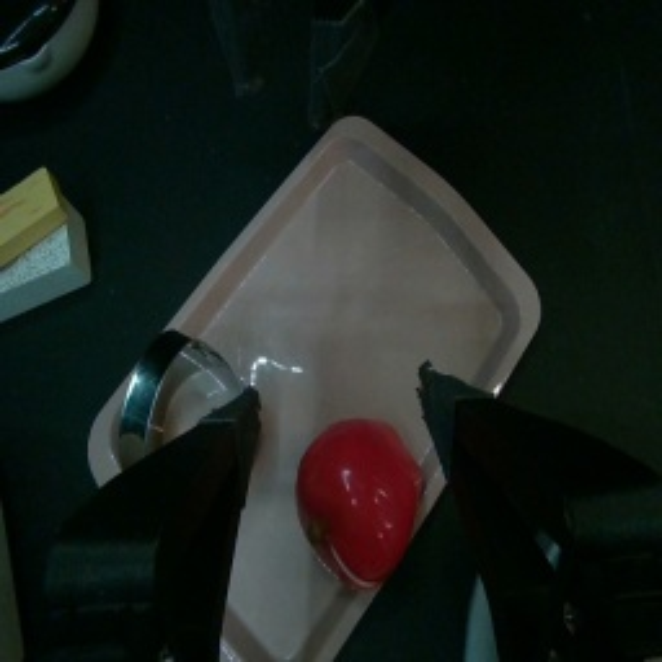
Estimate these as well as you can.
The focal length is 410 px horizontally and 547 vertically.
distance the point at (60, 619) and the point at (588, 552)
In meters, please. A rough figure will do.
0.09 m.

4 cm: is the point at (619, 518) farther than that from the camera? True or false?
True.

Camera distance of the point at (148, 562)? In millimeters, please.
69 mm.

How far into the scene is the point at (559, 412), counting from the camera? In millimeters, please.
185 mm.

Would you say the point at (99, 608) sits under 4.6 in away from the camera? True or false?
True.

